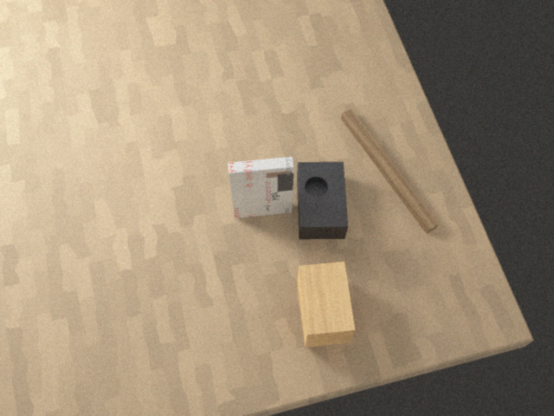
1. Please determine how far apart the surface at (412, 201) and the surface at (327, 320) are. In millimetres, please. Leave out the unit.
180
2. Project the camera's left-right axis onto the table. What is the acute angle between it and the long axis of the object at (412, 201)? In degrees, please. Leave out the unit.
60
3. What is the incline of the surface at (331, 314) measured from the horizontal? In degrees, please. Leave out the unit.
0
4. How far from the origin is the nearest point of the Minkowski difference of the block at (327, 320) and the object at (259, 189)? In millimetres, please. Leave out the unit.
81
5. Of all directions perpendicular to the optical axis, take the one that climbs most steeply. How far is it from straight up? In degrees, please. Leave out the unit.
64
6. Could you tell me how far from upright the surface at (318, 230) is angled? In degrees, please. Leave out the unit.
1
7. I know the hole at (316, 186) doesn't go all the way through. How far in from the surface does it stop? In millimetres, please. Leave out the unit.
13
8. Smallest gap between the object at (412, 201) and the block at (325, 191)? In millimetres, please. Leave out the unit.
42
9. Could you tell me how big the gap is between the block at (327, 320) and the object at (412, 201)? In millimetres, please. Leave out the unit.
110
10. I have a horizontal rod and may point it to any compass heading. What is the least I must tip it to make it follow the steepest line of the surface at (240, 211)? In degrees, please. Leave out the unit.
90
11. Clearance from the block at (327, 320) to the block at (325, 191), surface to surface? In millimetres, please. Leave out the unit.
45
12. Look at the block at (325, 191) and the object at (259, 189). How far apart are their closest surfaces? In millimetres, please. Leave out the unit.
7
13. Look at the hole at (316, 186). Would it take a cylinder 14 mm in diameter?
yes
